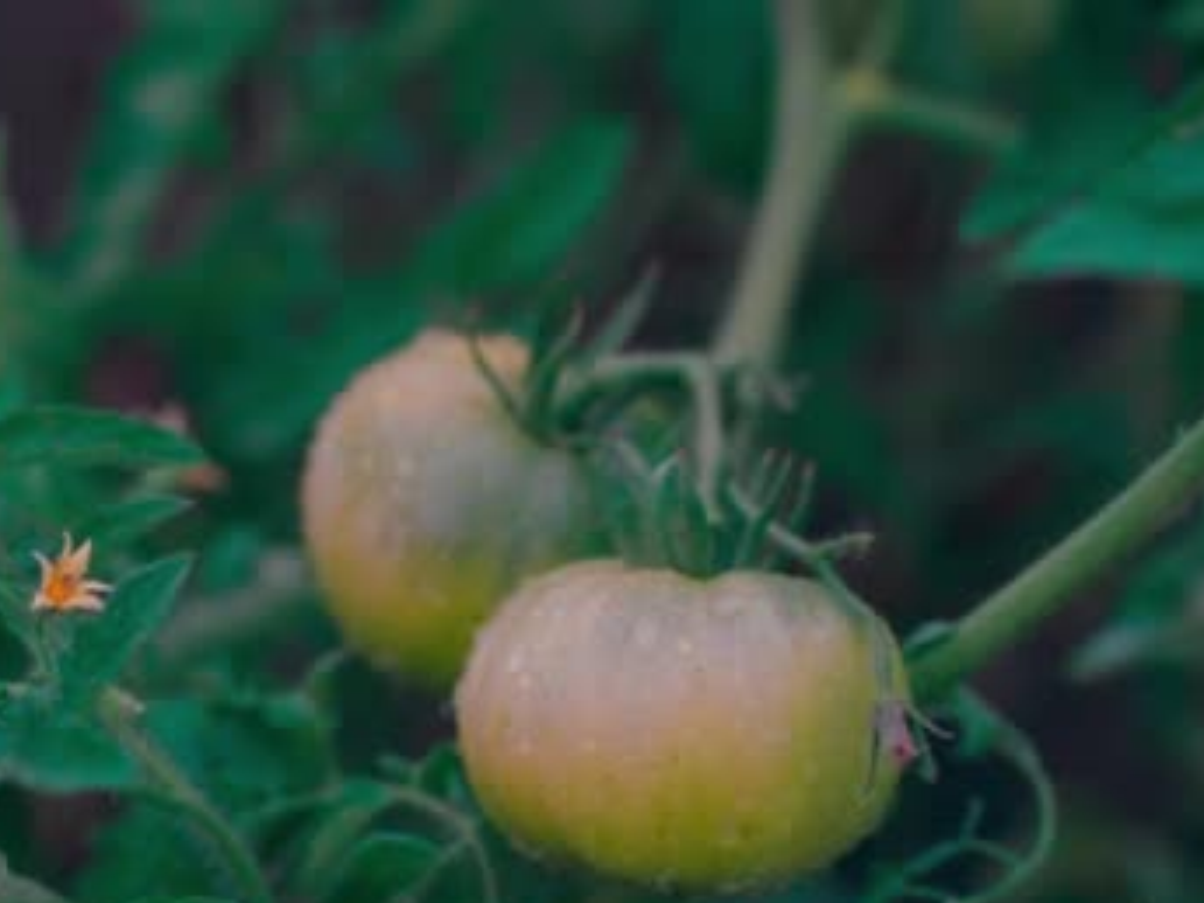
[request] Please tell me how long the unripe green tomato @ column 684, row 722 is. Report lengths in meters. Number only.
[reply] 0.074
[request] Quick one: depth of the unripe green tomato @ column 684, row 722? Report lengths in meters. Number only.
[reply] 0.560
